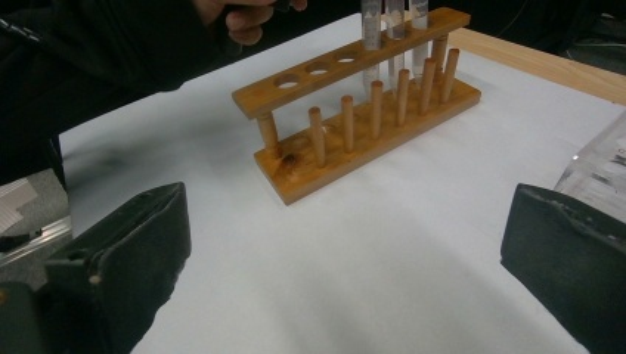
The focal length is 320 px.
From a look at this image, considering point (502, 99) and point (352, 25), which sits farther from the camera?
point (352, 25)

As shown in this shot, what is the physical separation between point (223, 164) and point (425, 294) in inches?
8.90

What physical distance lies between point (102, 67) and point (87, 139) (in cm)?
20.4

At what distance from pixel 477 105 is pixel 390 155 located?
124mm

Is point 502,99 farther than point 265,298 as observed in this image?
Yes

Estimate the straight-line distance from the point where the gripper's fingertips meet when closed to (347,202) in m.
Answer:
0.168

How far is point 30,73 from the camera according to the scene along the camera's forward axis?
0.242m

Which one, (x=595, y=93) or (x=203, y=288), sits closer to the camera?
(x=203, y=288)

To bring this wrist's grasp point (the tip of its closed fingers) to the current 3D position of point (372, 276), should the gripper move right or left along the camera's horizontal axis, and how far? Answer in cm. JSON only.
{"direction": "right", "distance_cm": 3.4}

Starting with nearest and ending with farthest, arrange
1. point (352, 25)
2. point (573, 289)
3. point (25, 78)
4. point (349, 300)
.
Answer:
1. point (573, 289)
2. point (349, 300)
3. point (25, 78)
4. point (352, 25)

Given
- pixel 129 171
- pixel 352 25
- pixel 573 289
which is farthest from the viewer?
pixel 352 25

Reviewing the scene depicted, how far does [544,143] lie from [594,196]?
122 mm

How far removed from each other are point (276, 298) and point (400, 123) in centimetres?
19.6

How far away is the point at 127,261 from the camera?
6.1cm

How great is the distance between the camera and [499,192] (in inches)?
10.41

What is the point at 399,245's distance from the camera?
24.3 cm

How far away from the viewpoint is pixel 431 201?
267 millimetres

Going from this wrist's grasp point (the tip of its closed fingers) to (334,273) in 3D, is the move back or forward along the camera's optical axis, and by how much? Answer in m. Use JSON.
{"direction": "forward", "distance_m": 0.121}

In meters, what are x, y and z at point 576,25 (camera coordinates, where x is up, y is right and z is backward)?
(0.609, 1.066, -1.288)

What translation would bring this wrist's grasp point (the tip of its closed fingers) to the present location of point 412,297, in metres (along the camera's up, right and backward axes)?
(-0.074, 0.058, -0.102)

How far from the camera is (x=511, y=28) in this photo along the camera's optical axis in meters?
1.322

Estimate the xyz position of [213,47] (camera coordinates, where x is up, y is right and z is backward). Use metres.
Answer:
(0.106, -0.081, -0.263)

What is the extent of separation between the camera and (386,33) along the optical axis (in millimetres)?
301

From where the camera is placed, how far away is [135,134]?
15.50 inches

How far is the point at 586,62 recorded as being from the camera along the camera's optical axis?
1.429 m

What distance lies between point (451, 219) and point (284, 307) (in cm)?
14.4

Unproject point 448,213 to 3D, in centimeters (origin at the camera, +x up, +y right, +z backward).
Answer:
(-3.0, 10.9, -25.8)
